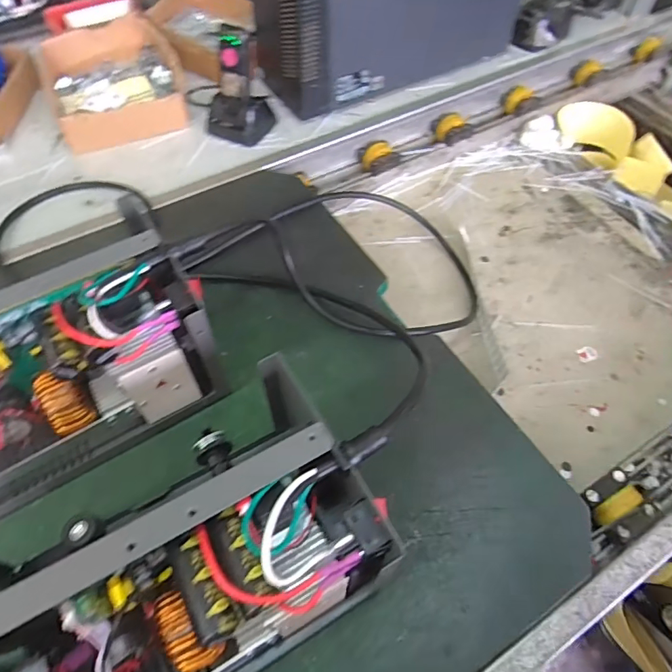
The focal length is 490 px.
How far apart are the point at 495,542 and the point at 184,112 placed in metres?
0.71

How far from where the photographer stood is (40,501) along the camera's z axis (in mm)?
419

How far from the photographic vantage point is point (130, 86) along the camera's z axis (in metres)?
0.76

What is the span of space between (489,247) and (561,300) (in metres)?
0.13

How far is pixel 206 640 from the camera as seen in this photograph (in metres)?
0.26

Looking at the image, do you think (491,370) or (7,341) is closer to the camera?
(7,341)

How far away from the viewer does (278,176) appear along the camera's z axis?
2.178ft

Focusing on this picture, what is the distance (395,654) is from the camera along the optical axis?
0.36m

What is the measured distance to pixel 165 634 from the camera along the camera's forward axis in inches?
12.14

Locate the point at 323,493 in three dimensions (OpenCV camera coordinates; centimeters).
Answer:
(-0.8, 10.4, 32.0)

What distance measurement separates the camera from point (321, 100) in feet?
2.43

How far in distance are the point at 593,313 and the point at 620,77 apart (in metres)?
0.60

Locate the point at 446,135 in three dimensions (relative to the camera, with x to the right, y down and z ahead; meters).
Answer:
(0.180, -0.327, 0.793)

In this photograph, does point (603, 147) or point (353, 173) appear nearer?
point (353, 173)

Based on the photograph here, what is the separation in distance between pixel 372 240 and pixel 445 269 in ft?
0.39

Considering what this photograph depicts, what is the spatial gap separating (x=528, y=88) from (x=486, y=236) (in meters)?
0.34

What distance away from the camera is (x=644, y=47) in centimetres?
95.3

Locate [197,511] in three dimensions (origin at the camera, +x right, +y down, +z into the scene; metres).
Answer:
(-0.078, 0.099, 0.276)

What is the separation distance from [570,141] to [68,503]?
0.89 m

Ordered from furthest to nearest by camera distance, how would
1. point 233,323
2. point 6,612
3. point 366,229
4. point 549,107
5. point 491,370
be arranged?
point 549,107 > point 366,229 > point 491,370 > point 233,323 > point 6,612

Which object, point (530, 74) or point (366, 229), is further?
point (530, 74)

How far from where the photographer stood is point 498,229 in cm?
73.9

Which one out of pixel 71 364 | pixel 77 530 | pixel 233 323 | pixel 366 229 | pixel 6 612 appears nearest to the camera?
pixel 6 612
